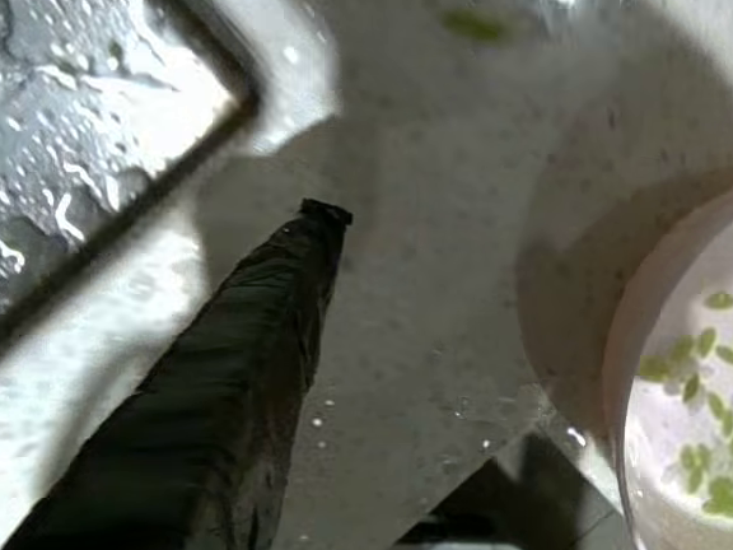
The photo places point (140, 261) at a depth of 0.225m.
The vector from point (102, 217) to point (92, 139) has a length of 0.019m.
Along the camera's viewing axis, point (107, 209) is 0.223m out.
